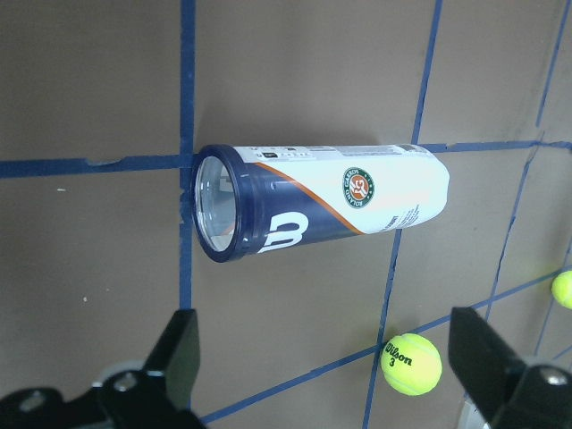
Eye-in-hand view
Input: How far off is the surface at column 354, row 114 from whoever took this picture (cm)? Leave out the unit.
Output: 36.8
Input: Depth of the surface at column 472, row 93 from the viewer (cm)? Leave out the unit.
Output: 45.4
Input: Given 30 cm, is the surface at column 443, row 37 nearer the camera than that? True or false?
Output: False.
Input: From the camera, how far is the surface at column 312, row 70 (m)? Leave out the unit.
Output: 0.330
